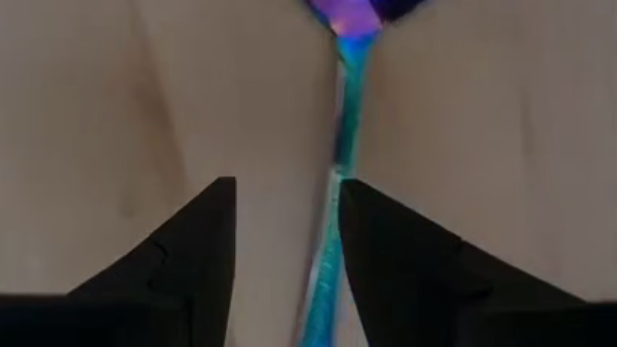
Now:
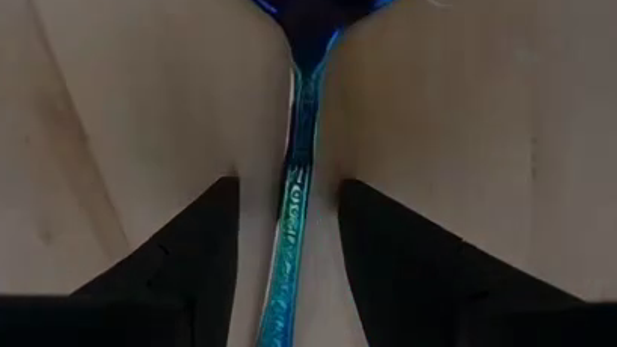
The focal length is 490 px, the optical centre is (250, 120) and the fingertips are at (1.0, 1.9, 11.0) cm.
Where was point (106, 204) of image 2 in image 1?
[184, 188]
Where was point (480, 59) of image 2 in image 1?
[481, 64]
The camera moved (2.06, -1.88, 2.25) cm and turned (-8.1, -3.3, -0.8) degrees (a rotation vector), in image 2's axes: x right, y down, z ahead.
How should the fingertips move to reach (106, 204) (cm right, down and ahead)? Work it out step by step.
Match in image 1: (184, 188)
Lens distortion: small
Corrected for the turn = (184, 188) rotated by (8.1, 3.3, 0.8) degrees = (213, 117)
Shift in x = 213 - 106 = 107 px
Pixels from centre = 213 - 250 = -37 px
Depth = (focal length * move right - pixels from centre * move ahead) / shift = (490 * 2.06 - (-37) * 2.25) / 107 = (1009.4 - (-83.25)) / 107 = 1092.65 / 107 = 10.2 cm
Right of the camera = (x - centre x) * depth / focal length = (106 - 250) * 10.2 / 490 = -3.0 cm
Down from the camera = (y - centre y) * depth / focal length = (204 - 120) * 10.2 / 490 = 1.7 cm
From the fingertips = (right, down, depth) - fingertips = (-3.0, 1.7, 10.2) - (1.0, 1.9, 11.0) = (-4.0, -0.2, -0.8) cm
Between the fingers? maybe
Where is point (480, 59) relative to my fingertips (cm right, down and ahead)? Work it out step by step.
Match in image 1: (481, 64)
Lens distortion: small
Corrected for the turn = (481, 64) rotated by (8.1, 3.3, 0.8) degrees = (525, -7)
Shift in y = -7 - 59 = -66 px
Pixels from centre = -7 - 120 = -127 px
Depth = (focal length * move down - pixels from centre * move ahead) / shift = (490 * (-1.88) - (-127) * 2.25) / (-66) = (-921.2 - (-285.75)) / (-66) = -635.45 / (-66) = 9.6 cm
Right of the camera = (x - centre x) * depth / focal length = (480 - 250) * 9.6 / 490 = 4.5 cm
Down from the camera = (y - centre y) * depth / focal length = (59 - 120) * 9.6 / 490 = -1.2 cm
From the fingertips = (right, down, depth) - fingertips = (4.5, -1.2, 9.6) - (1.0, 1.9, 11.0) = (3.5, -3.1, -1.4) cm
Between the fingers? no
